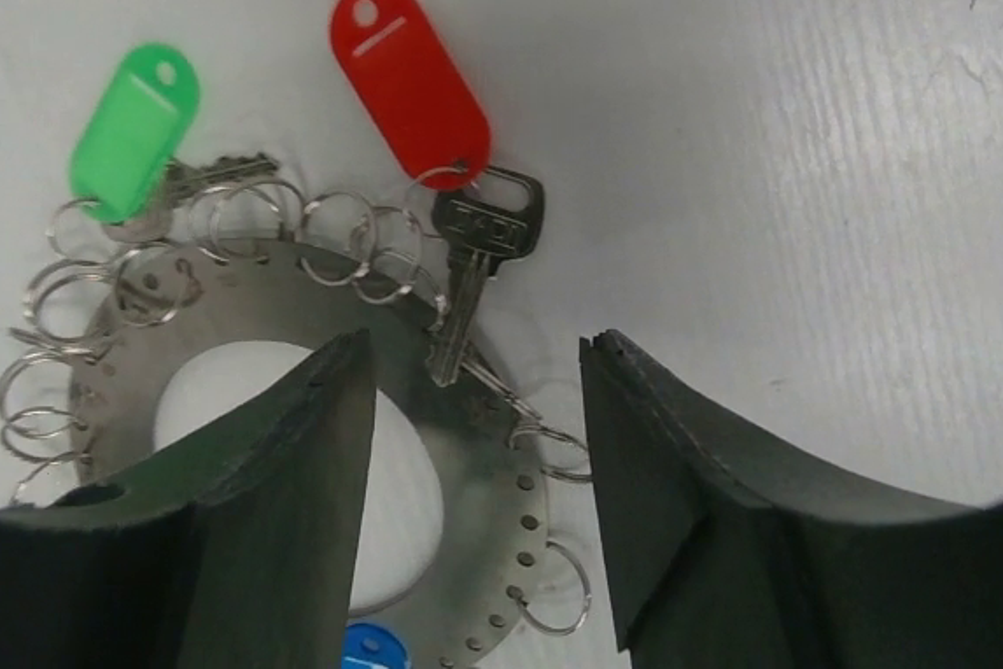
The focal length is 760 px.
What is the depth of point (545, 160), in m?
0.169
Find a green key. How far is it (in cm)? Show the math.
Position in the image: (149, 104)
Edge pixels: (95, 112), (172, 154)
Size in the image = sqrt((172 - 95)**2 + (154 - 112)**2) = 88 px
True size ~ 2.2 cm
Depth = focal length * true size / size in the image = 760 * 2.2 / 88 = 19.0 cm
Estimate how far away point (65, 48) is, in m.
0.189
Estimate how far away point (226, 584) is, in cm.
6.4
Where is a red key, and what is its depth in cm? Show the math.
Position in the image: (396, 63)
Edge pixels: (367, 111), (450, 61)
Size in the image = sqrt((450 - 367)**2 + (111 - 61)**2) = 97 px
True size ~ 2.2 cm
Depth = focal length * true size / size in the image = 760 * 2.2 / 97 = 17.2 cm
